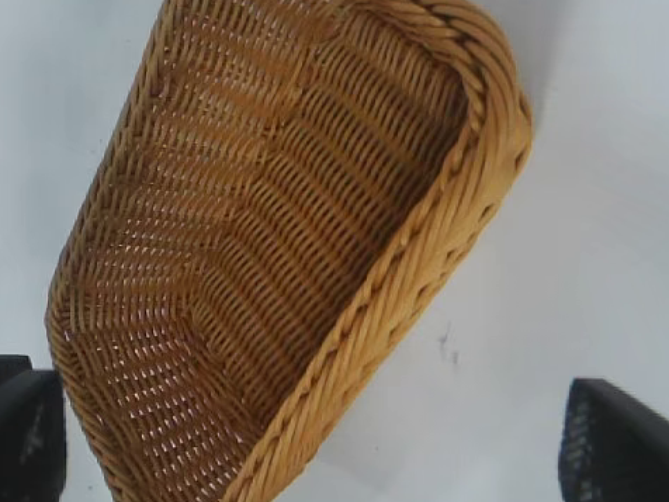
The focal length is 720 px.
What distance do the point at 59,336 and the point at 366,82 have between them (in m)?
0.207

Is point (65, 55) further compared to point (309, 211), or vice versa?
point (65, 55)

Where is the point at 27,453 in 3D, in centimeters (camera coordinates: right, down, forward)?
(-4.5, 3.0, 10.7)

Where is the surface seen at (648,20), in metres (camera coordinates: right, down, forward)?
(0.113, -0.083, 0.263)

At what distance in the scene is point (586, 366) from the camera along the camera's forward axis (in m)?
0.276

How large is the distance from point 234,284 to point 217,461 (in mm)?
93

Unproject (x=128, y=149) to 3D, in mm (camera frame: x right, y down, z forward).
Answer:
(-101, -50, 354)

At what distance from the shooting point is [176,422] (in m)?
0.376

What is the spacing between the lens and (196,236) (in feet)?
1.308

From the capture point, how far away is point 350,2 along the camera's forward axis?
1.100 ft

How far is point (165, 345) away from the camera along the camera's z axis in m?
0.405

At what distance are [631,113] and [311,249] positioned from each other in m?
0.161

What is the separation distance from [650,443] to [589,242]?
18.8cm

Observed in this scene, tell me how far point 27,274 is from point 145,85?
0.304 metres

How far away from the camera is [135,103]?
1.138ft

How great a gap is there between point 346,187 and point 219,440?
149 millimetres

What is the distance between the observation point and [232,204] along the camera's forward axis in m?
0.391

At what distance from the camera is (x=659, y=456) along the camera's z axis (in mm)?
96

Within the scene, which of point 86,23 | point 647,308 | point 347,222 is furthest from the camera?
point 86,23

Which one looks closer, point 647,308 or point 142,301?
point 647,308

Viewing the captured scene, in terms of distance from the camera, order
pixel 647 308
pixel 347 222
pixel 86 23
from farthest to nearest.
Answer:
pixel 86 23
pixel 347 222
pixel 647 308

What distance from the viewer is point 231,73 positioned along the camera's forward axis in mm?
356

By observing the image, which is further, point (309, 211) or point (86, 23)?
point (86, 23)
